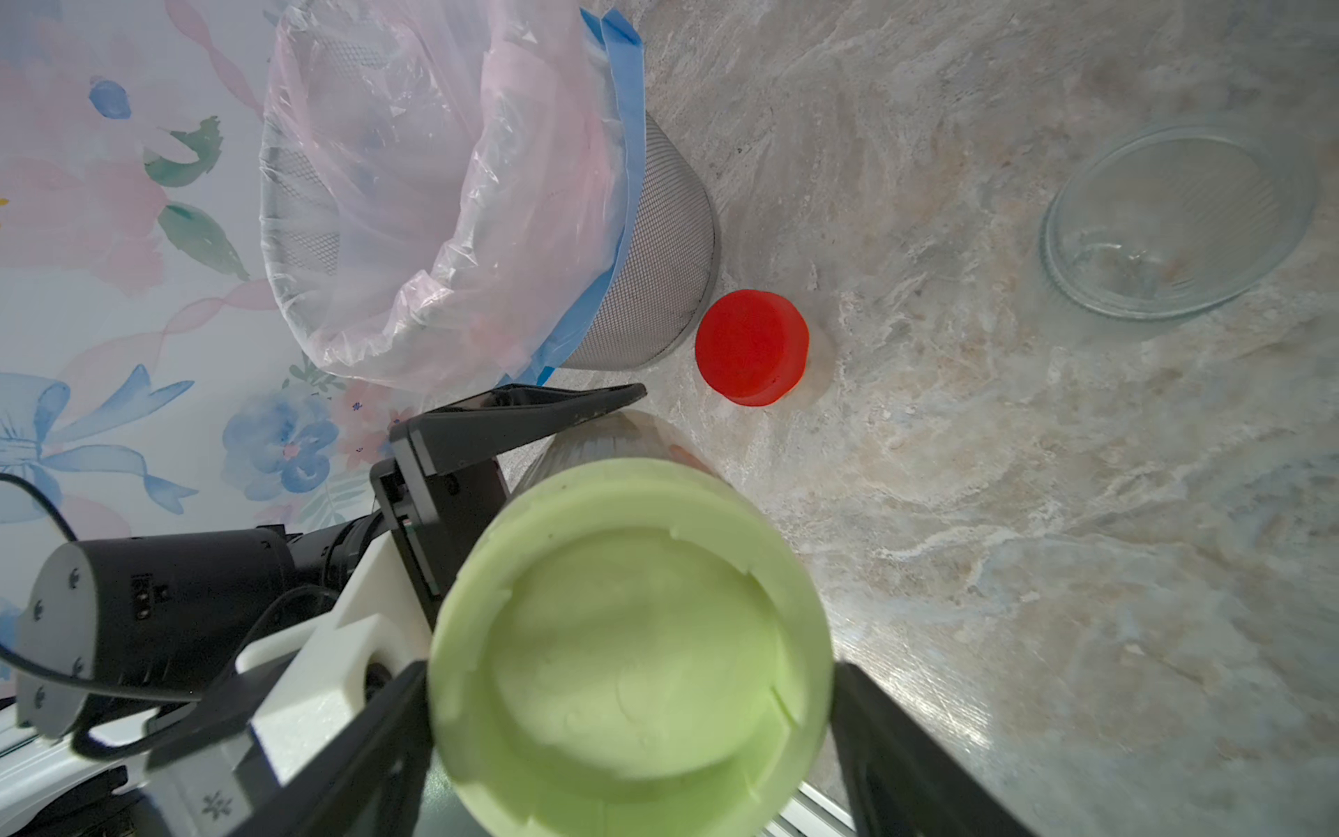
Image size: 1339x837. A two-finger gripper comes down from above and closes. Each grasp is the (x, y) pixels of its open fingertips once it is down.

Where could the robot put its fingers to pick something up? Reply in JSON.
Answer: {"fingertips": [[733, 416], [787, 285]]}

